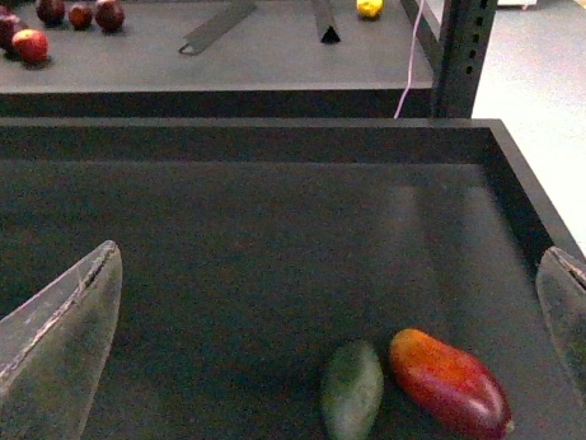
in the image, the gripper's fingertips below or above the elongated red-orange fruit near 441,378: Above
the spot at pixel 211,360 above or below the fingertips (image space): Below
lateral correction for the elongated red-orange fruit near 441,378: Right: 13 cm
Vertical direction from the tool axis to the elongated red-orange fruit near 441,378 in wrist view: Down
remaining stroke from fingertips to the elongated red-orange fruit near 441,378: 22 cm
